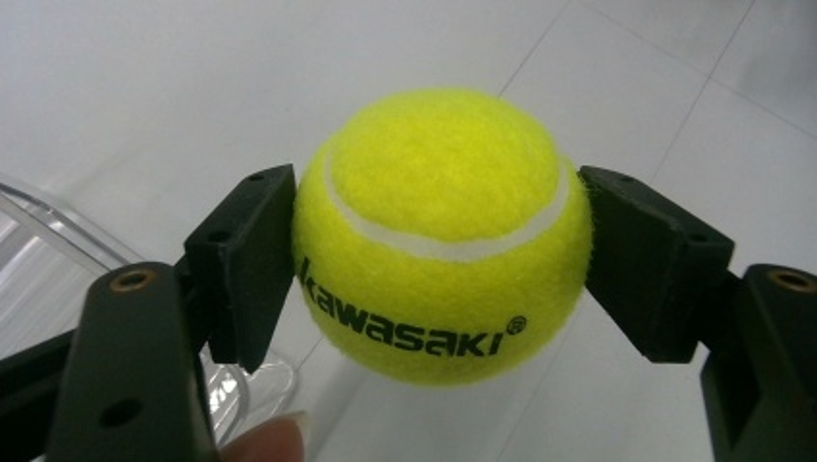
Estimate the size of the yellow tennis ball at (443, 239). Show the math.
Physical size ≈ 6.8 cm
Endpoints: (443, 89), (443, 384)
Size in the image = 384 − 89 = 295 px
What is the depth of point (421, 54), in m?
0.228
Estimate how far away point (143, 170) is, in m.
0.200
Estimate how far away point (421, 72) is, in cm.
22.5
